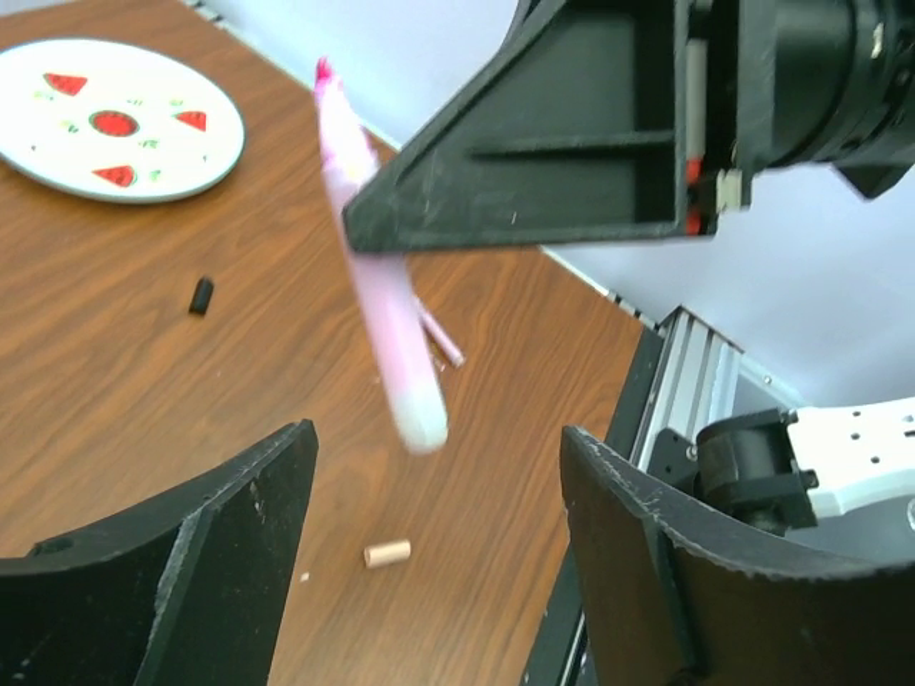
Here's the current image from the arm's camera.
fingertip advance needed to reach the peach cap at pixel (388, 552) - 2.8 in
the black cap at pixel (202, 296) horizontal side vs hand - left
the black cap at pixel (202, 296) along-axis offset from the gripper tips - 9.5 in
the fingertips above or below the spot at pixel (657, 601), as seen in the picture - above
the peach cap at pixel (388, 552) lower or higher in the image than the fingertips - lower
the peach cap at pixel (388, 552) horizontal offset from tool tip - left 1.8 in
